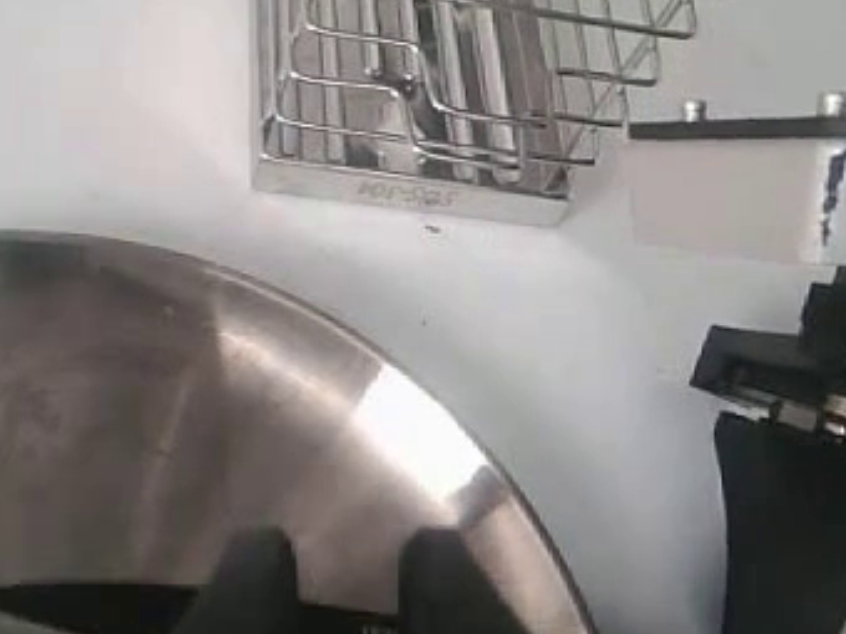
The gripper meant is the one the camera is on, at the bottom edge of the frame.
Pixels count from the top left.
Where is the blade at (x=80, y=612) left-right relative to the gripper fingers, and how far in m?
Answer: left: 0.059 meters
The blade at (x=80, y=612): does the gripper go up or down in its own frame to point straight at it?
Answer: down
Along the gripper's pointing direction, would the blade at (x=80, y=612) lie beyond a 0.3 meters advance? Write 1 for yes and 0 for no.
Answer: 0
